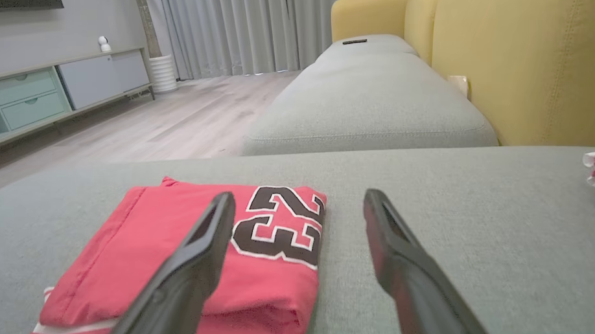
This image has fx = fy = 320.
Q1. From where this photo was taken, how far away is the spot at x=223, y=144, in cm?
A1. Around 170.4 cm

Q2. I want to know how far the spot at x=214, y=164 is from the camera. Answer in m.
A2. Around 0.491 m

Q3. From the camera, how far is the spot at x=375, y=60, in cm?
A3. Around 129.0 cm

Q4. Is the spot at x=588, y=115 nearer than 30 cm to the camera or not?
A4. No

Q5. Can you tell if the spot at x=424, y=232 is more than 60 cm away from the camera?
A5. No

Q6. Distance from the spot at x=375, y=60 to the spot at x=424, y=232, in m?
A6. Around 1.142 m

